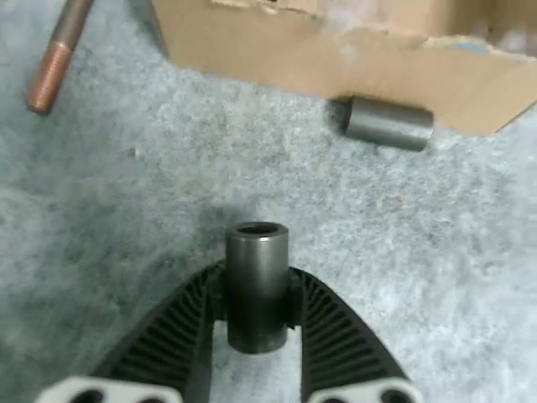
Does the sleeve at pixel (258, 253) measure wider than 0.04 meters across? no
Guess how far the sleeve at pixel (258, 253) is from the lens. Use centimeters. Around 10.6 centimeters.
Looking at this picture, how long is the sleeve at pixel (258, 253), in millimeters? close to 39 millimeters
